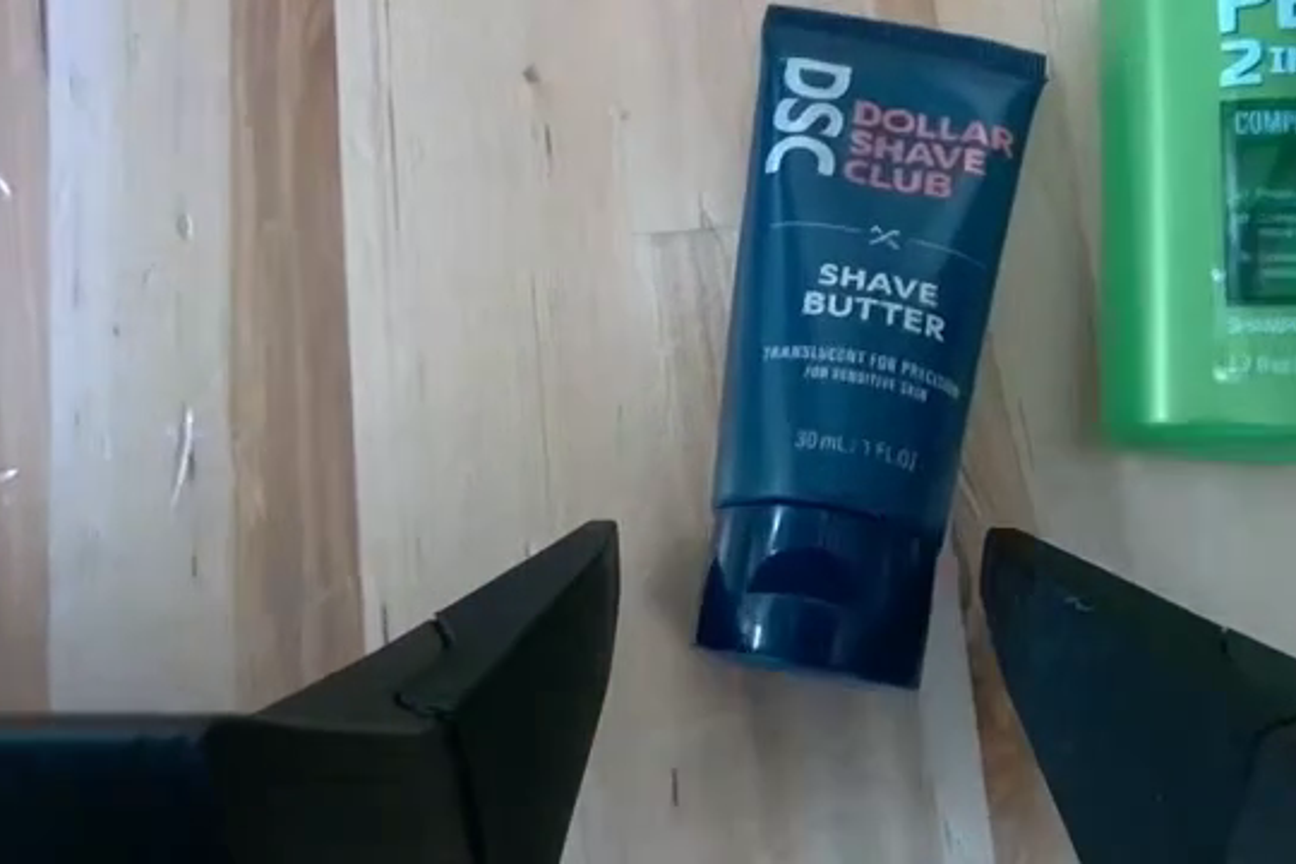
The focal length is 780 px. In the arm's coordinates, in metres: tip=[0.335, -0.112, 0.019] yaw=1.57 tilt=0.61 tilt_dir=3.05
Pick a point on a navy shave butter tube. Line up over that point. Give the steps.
Navy shave butter tube: at (896, 104)
Spot straight below the gripper: (803, 574)
Gap right in the image ≈ 0.013 m
Gap up in the image ≈ 0.067 m
Image right, in the arm's axes = (cos(yaw), sin(yaw)) = (cos(1.57), sin(1.57)) = (0.001, 1.000)
Image up, in the arm's axes = (-sin(yaw), cos(yaw)) = (-1.000, 0.001)
Move = gap right × image right + gap up × image up = 0.013 × (0.001, 1.000) + 0.067 × (-1.000, 0.001) = (-0.067, 0.013) m
Goal = tip + move = (0.335, -0.112) + (-0.067, 0.013) = (0.268, -0.099) m
Length of the move = √((-0.067)² + 0.013²) = 0.068 m
Lined up before moving (within 0.02 m)? 0.068 ≥ 0.02, so no
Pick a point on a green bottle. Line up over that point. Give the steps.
Green bottle: at (1251, 291)
Spot straight below the gripper: (803, 574)
Gap right in the image ≈ 0.056 m
Gap up in the image ≈ 0.035 m
Image right, in the arm's axes = (cos(yaw), sin(yaw)) = (cos(1.57), sin(1.57)) = (0.001, 1.000)
Image up, in the arm's axes = (-sin(yaw), cos(yaw)) = (-1.000, 0.001)
Move = gap right × image right + gap up × image up = 0.056 × (0.001, 1.000) + 0.035 × (-1.000, 0.001) = (-0.035, 0.056) m
Goal = tip + move = (0.335, -0.112) + (-0.035, 0.056) = (0.300, -0.056) m
Length of the move = √((-0.035)² + 0.056²) = 0.066 m
Lined up before moving (within 0.02 m)? 0.066 ≥ 0.02, so no
